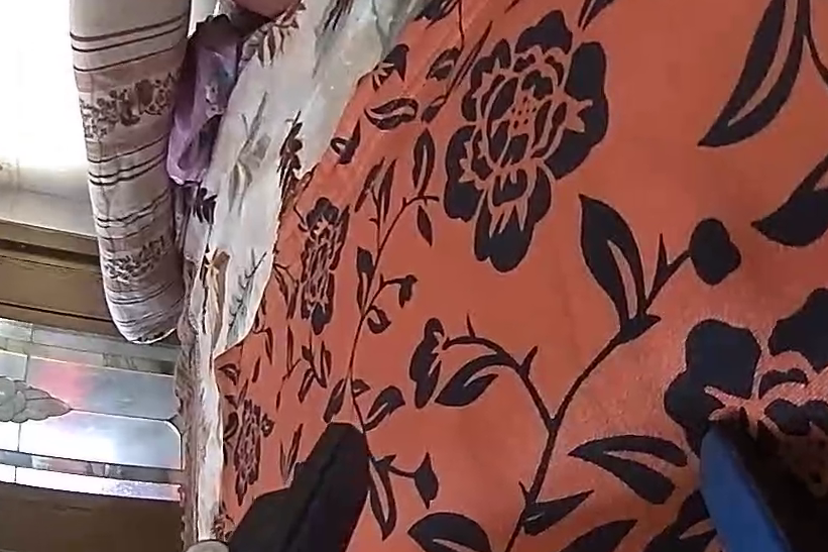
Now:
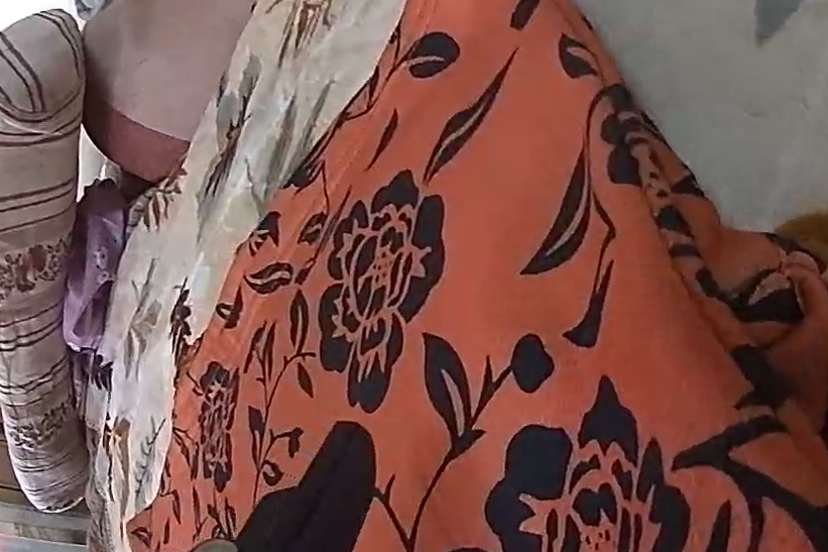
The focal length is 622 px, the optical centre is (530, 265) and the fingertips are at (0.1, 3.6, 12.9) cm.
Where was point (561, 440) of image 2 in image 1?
[747, 342]
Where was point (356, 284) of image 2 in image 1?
[490, 127]
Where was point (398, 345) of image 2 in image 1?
[544, 203]
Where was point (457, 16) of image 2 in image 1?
out of view
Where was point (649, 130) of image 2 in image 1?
out of view
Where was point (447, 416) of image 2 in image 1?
[614, 293]
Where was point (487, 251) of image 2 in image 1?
[660, 114]
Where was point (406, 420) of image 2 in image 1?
[555, 287]
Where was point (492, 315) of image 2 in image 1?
[667, 188]
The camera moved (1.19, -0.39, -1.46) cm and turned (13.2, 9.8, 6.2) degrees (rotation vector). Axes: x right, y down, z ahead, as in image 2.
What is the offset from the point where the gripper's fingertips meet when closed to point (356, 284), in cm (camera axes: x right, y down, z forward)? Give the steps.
Same point in image 1: (490, 127)
Lens distortion: too large to triangulate
Depth ≈ 20.3 cm
Right of the camera = (x − centre x) × depth ÷ focal length = (356 − 530) × 20.3 ÷ 622 = -5.7 cm
Down from the camera = (y − centre y) × depth ÷ focal length = (284 − 265) × 20.3 ÷ 622 = 0.6 cm
From the fingertips = (right, down, depth) − fingertips = (-5.7, 0.6, 20.3) − (0.1, 3.6, 12.9) = (-5.8, -3.0, 7.4) cm
If I closed now, would that point be between the fingertips? no
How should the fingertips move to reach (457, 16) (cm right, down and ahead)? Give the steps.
Same point in image 1: out of view, so can't triangulate
Depth ≈ 19.4 cm
Right of the camera ≈ -2.4 cm
Down from the camera ≈ -8.3 cm
From the fingertips = (right, down, depth) − fingertips = (-2.4, -8.3, 19.4) − (0.1, 3.6, 12.9) = (-2.5, -11.9, 6.5) cm
If I closed now, would that point be between the fingertips? no
